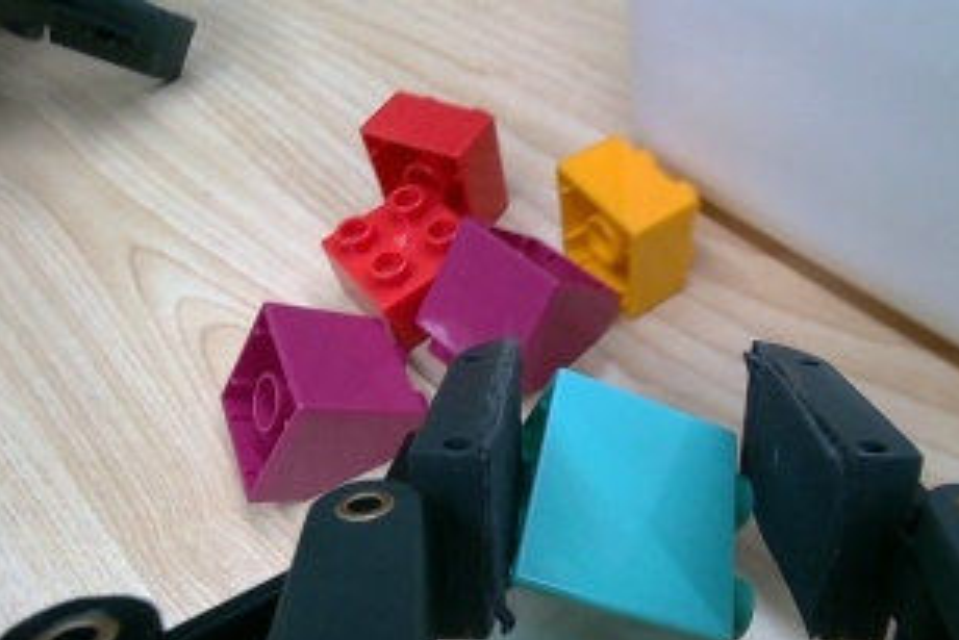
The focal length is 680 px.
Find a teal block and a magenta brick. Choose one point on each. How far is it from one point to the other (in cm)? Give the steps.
Teal block: at (629, 594), depth ≈ 8.3 cm
Magenta brick: at (326, 407), depth ≈ 13.5 cm
Gap in the image plane ≈ 6.0 cm
Depth gap = 13.5 - 8.3 = 5.2 cm
Total distance = sqrt(gap in the image plane^2 + depth gap^2) = sqrt(6.0^2 + 5.2^2) = 7.9 cm
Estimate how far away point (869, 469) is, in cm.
7.2
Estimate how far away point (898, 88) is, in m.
0.12
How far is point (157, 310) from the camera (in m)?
0.19
